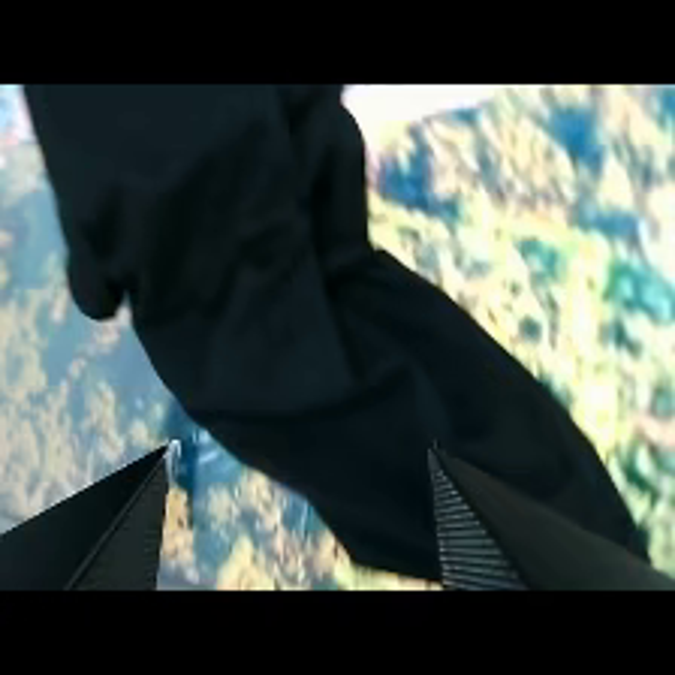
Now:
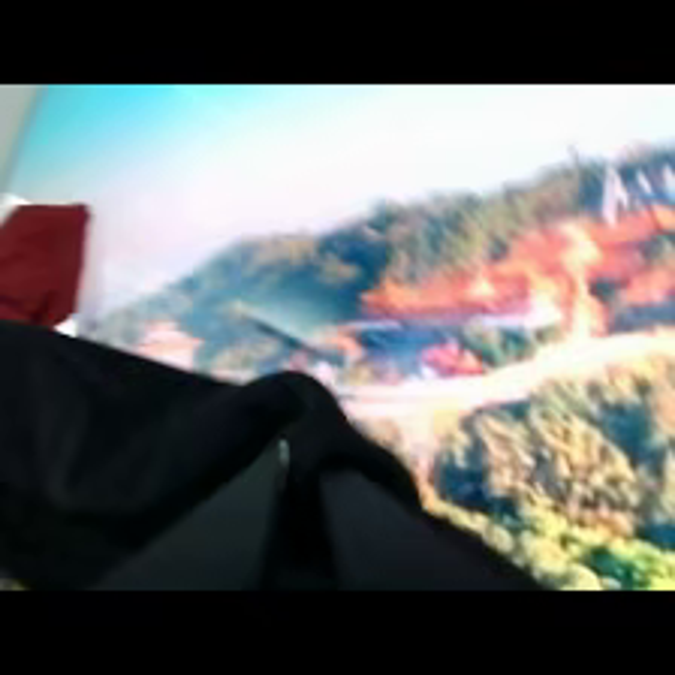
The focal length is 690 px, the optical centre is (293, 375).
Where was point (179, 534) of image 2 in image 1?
on the gripper
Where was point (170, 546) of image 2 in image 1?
on the gripper
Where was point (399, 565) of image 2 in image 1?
on the gripper
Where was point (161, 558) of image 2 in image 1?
on the gripper
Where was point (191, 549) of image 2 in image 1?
on the gripper
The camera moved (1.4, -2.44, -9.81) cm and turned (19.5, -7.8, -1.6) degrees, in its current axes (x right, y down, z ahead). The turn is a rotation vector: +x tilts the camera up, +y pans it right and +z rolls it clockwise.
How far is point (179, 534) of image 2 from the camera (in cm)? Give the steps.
Match in image 1: it moves with the camera, so can't triangulate
Depth by eye ~ 13.9 cm
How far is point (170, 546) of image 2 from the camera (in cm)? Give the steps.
Match in image 1: it moves with the camera, so can't triangulate
Depth by eye ~ 13.3 cm
